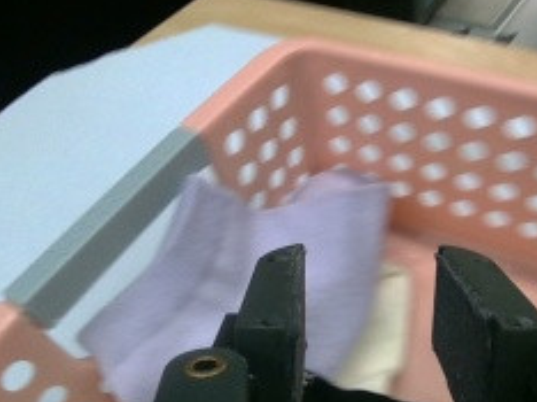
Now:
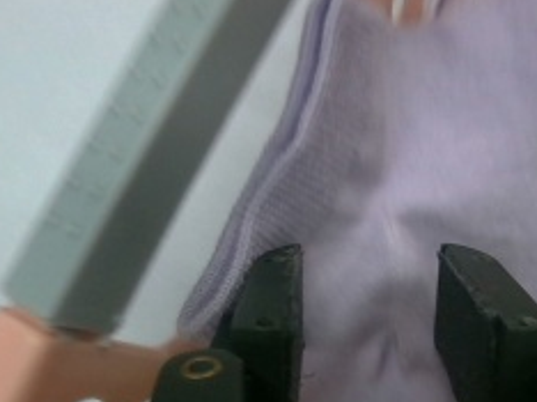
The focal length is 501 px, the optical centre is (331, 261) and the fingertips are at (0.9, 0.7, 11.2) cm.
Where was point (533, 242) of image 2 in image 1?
[326, 335]
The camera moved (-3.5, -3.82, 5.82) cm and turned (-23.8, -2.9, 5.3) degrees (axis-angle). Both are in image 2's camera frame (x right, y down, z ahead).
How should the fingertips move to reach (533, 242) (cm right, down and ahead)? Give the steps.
In image 1: (326, 335)
Lens distortion: small
Corrected for the turn = (326, 335) rotated by (23.8, 2.9, -5.3) degrees = (349, 122)
Shift in x = 349 - 533 = -184 px
Pixels from centre = 349 - 331 = 18 px
Depth = (focal length · move right - pixels from centre · move ahead) / shift = (501 · (-3.5) - 18 · 5.82) / (-184) = (-1753.5 - 104.76) / (-184) = -1858.26 / (-184) = 10.1 cm
Right of the camera = (x - centre x) · depth / focal length = (533 - 331) · 10.1 / 501 = 4.1 cm
Down from the camera = (y - centre y) · depth / focal length = (242 - 261) · 10.1 / 501 = -0.4 cm
Offset = (right, down, depth) - fingertips = (4.1, -0.4, 10.1) - (0.9, 0.7, 11.2) = (3.2, -1.1, -1.1) cm
Would the fingertips close on that exact spot? maybe
